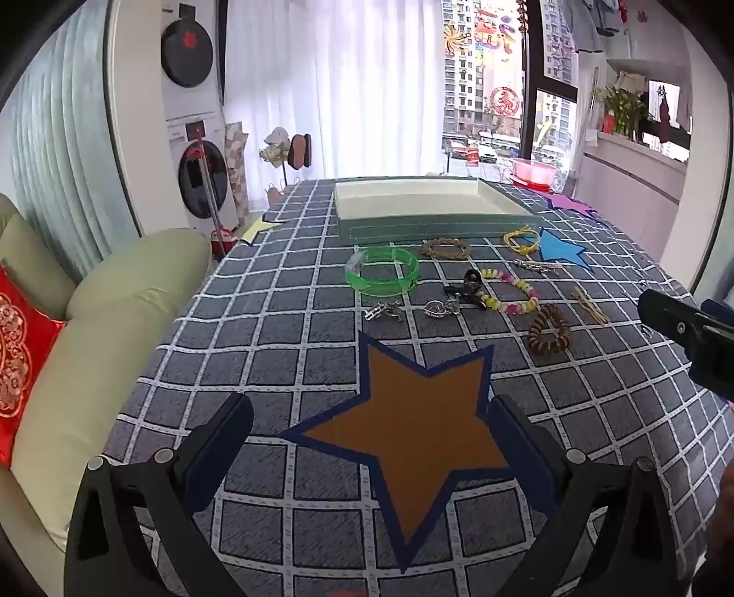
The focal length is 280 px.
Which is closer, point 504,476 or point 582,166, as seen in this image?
point 504,476

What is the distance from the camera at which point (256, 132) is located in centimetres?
166.8

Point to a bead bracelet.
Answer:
(510, 289)

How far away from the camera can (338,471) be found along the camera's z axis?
0.452 ft

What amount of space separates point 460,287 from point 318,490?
0.664 feet

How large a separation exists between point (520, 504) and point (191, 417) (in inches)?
8.49

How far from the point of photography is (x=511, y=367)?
188 mm

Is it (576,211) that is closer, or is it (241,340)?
(241,340)

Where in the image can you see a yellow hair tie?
(520,239)

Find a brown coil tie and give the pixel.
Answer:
[547, 328]

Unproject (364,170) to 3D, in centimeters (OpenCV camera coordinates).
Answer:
(-3.6, -102.6, 184.7)

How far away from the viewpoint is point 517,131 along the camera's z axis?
168.0 centimetres

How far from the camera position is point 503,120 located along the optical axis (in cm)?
163.6

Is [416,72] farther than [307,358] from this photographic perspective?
Yes

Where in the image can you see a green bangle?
[382,274]

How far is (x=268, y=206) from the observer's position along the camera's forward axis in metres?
2.03

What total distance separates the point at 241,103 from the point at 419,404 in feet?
7.68

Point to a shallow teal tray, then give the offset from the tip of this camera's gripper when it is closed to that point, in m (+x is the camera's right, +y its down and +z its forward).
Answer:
[431, 228], offset (0.077, -0.140, 0.203)

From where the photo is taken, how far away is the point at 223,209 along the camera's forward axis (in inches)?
63.39

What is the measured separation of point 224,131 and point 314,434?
203.1 cm

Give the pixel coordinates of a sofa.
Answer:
(91,329)

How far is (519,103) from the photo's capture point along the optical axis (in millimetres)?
1520

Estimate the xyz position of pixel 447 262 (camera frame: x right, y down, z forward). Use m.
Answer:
(0.086, -0.057, 0.301)
